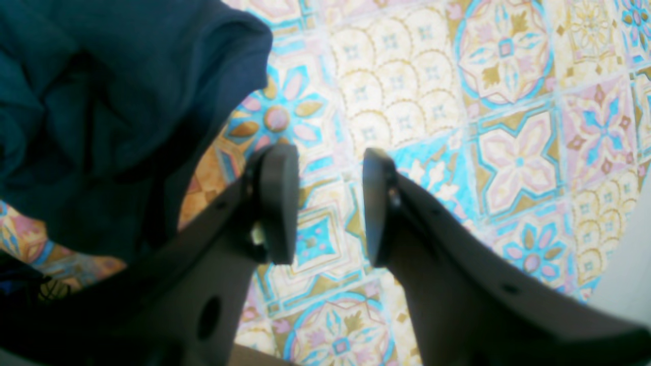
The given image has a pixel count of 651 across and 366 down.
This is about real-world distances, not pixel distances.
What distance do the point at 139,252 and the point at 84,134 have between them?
0.074 m

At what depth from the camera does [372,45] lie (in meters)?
0.193

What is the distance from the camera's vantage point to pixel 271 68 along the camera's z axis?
18.2 cm

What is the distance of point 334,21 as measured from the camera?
0.186 meters

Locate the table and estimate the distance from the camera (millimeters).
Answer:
[509, 126], 222 millimeters

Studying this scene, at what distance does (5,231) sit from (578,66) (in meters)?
0.425

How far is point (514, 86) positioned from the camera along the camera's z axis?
8.60 inches

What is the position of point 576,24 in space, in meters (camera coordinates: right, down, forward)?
(0.204, -0.130, 0.223)

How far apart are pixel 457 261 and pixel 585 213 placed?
277 mm

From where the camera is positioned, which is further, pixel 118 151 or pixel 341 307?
pixel 341 307

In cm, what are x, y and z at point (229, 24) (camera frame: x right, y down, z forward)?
(-5.6, -9.2, 16.0)

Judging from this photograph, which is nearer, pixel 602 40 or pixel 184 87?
pixel 184 87

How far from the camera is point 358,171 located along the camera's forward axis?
20.2 cm

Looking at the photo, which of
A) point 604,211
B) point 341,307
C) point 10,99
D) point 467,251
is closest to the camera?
point 467,251

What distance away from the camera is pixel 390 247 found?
9.8 centimetres

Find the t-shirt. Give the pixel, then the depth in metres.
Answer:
[102,76], 0.155 metres

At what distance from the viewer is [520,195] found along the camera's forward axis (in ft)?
0.762

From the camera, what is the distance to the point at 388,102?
20.0 cm

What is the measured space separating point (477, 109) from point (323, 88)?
12.2 cm
